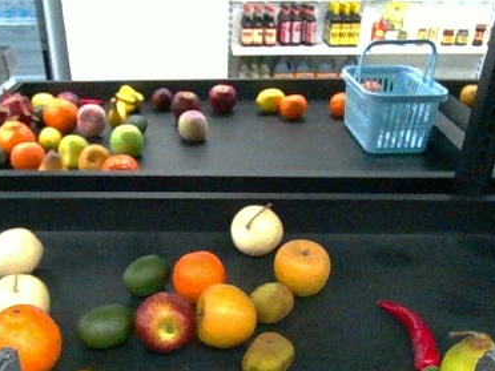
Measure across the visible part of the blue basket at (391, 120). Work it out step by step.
Actual size ~ 24.1 cm
Edges: (347, 97), (446, 97)
Size in pixels = 446 - 347 = 99 px
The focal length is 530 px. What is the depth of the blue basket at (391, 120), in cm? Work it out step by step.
Depth = focal length * actual size / size in pixels = 530 * 24.1 / 99 = 129.0 cm
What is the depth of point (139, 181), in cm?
106.7
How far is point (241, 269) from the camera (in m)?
0.900
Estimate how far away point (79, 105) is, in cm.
159.9
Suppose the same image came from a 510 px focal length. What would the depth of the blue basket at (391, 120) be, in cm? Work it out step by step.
Depth = focal length * actual size / size in pixels = 510 * 24.1 / 99 = 124.2 cm
